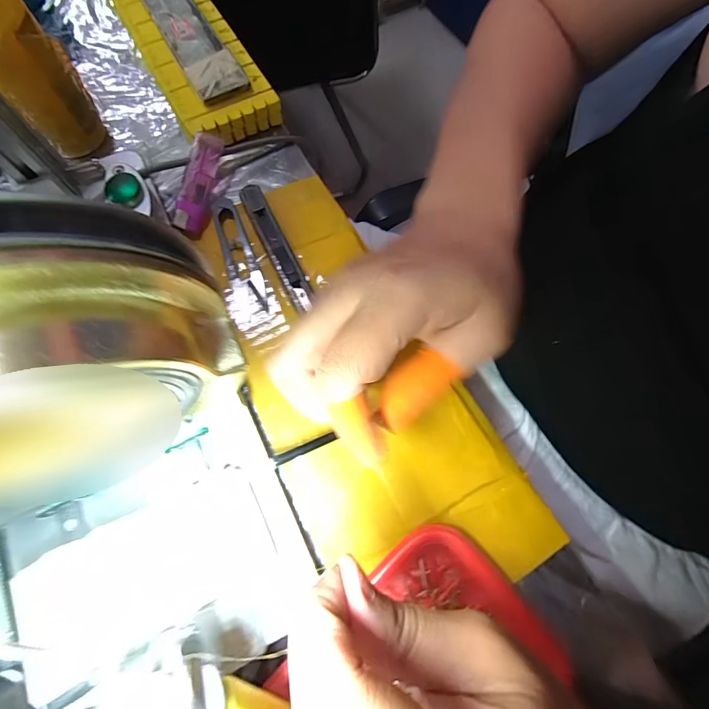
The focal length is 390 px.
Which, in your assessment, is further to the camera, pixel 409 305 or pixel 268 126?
pixel 268 126

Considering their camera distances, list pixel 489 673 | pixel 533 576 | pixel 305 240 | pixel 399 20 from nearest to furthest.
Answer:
pixel 489 673 → pixel 533 576 → pixel 305 240 → pixel 399 20

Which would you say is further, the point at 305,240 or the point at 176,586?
the point at 305,240

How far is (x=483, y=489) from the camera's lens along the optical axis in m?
0.253

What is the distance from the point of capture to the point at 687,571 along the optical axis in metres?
0.346

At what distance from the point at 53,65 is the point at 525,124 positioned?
0.335 meters

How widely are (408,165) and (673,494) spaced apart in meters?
1.194

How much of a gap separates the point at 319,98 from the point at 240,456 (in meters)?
1.166

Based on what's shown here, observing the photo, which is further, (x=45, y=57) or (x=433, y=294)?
(x=45, y=57)

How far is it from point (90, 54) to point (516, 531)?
1.801ft

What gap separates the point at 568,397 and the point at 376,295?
0.283 metres

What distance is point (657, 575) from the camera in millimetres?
321

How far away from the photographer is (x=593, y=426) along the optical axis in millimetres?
362

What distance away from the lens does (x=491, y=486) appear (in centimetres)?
25.4

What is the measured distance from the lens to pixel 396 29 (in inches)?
52.40

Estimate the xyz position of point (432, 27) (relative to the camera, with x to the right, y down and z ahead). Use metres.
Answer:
(0.289, -1.234, 1.379)

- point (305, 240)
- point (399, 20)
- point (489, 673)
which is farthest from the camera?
point (399, 20)

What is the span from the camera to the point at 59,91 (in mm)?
270

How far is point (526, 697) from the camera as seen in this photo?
127mm

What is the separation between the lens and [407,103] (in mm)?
1525

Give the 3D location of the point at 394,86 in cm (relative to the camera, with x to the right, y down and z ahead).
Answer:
(15.5, -106.4, 146.7)

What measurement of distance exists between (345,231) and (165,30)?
0.256 m

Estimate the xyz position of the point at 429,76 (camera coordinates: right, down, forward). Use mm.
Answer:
(293, -1117, 1484)
